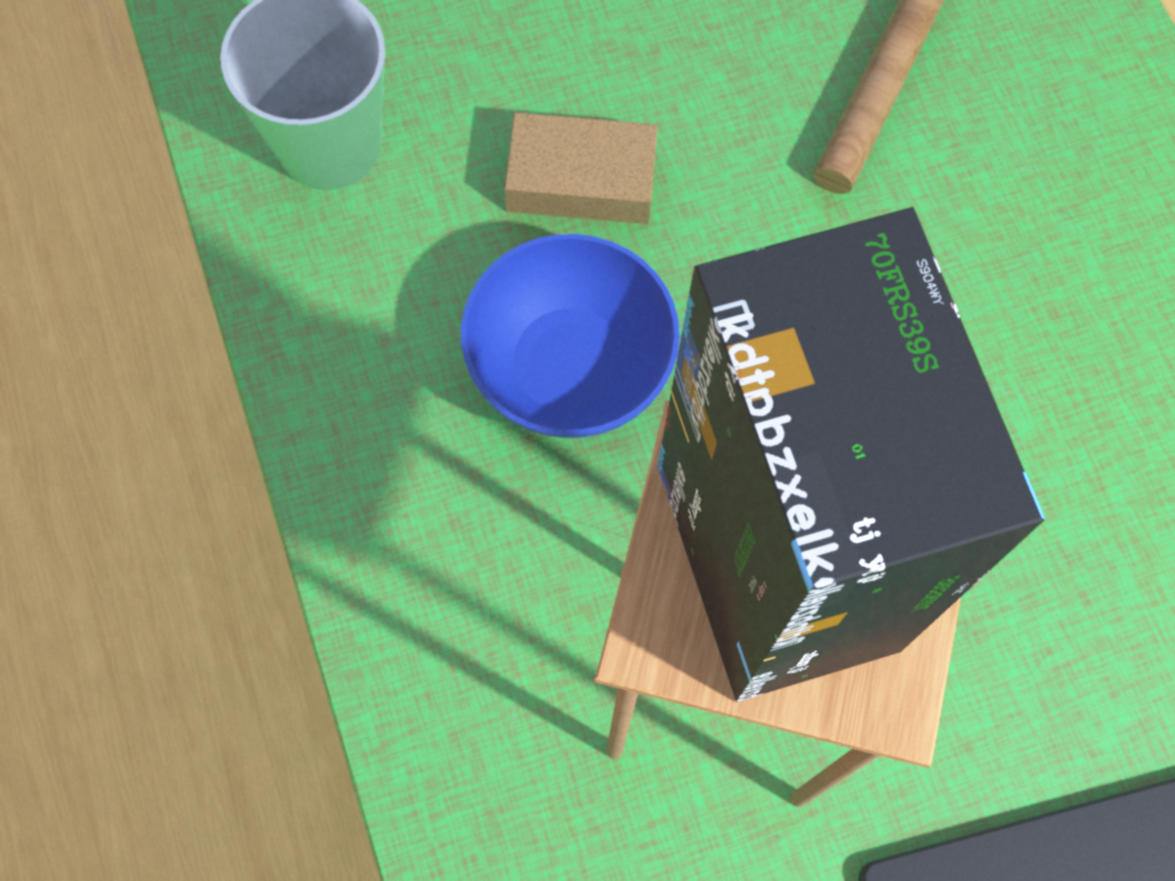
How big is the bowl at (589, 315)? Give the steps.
Actual size ≈ 11.8 cm
Edge pixels: (495, 409), (644, 261)
Apparent size = √((644 - 495)² + (409 - 261)²) = 210 px
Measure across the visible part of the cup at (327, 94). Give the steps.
Actual size ≈ 8.2 cm
Edge pixels: (233, 94), (382, 94)
Apparent size = 382 - 233 = 149 px
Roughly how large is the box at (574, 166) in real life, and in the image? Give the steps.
Actual size ≈ 8.4 cm
Edge pixels: (508, 161), (652, 174)
Apparent size = √((652 - 508)² + (174 - 161)²) = 145 px
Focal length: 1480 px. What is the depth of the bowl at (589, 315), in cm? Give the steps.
Depth = focal length × actual size / apparent size = 1480 × 11.8 / 210 = 83.2 cm
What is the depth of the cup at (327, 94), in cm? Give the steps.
Depth = focal length × actual size / apparent size = 1480 × 8.2 / 149 = 81.4 cm
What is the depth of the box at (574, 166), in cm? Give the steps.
Depth = focal length × actual size / apparent size = 1480 × 8.4 / 145 = 85.7 cm
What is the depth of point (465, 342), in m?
0.808
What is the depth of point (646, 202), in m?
0.857
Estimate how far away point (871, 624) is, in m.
0.454
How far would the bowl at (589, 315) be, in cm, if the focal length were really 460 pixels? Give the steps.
Depth = focal length × actual size / apparent size = 460 × 11.8 / 210 = 25.8 cm
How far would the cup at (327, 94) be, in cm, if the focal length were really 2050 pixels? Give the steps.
Depth = focal length × actual size / apparent size = 2050 × 8.2 / 149 = 112.8 cm
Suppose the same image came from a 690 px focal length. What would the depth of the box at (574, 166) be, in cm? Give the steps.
Depth = focal length × actual size / apparent size = 690 × 8.4 / 145 = 40.0 cm
